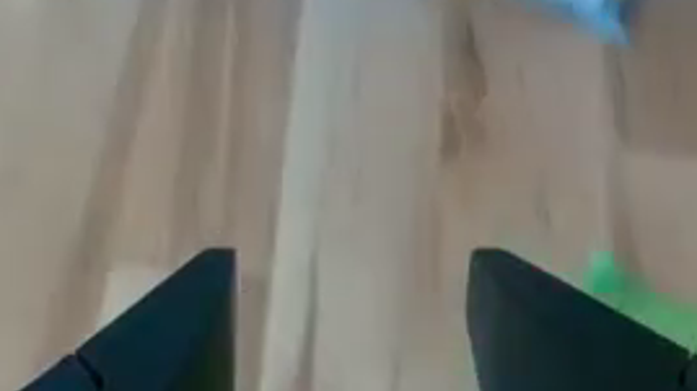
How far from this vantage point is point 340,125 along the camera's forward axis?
24.7 centimetres

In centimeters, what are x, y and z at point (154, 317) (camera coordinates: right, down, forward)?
(-1.9, 1.2, 8.2)

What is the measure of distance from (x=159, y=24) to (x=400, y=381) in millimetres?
136

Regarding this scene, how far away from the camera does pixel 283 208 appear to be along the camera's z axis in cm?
23.6

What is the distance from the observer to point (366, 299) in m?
0.223

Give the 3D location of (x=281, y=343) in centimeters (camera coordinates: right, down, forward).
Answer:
(-1.8, 3.8, 21.8)

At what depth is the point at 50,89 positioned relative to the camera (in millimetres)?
255

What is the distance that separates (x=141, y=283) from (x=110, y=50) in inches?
3.20

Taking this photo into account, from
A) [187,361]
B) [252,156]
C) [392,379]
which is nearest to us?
[187,361]

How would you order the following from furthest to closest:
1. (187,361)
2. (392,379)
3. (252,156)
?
1. (252,156)
2. (392,379)
3. (187,361)

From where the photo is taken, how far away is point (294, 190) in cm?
23.8

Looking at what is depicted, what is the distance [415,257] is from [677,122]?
0.284ft

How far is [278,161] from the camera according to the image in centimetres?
24.2

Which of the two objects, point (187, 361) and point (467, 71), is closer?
point (187, 361)

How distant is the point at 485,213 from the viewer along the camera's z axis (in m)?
0.234

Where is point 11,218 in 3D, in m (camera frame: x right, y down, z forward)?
(-0.097, 0.007, 0.235)

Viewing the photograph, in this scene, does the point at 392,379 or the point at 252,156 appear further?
the point at 252,156

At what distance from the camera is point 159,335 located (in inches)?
3.07

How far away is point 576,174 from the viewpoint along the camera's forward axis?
23.9 cm

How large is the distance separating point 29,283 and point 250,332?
0.063 m

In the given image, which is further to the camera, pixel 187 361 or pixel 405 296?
pixel 405 296

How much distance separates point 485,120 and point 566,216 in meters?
0.036
